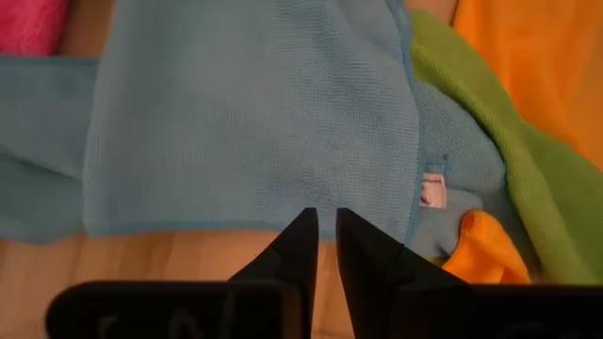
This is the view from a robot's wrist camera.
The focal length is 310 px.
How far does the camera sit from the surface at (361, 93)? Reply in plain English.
Along the camera's viewing axis, the surface at (361, 93) is 0.17 meters out.
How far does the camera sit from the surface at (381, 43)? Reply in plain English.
Along the camera's viewing axis, the surface at (381, 43) is 0.18 meters out.
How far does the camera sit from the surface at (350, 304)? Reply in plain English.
Along the camera's viewing axis, the surface at (350, 304) is 0.09 meters out.
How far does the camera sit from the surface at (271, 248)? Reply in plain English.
Along the camera's viewing axis, the surface at (271, 248) is 0.07 meters out.
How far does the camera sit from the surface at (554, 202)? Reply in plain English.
Along the camera's viewing axis, the surface at (554, 202) is 0.24 meters out.
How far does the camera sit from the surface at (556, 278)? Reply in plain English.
Along the camera's viewing axis, the surface at (556, 278) is 0.24 meters out.
